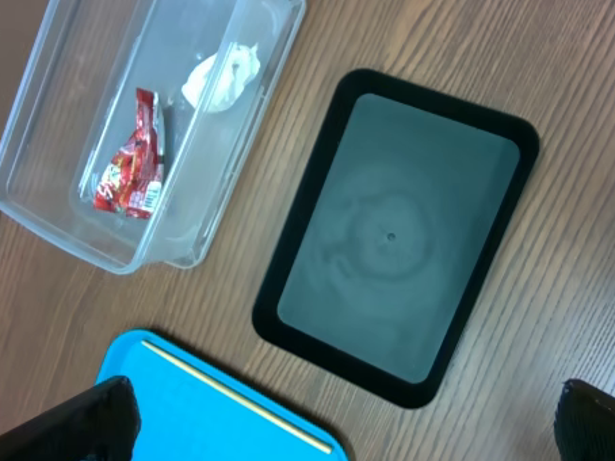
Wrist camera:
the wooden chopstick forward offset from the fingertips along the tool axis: 25 centimetres.
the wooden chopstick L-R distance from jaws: 5 centimetres to the left.
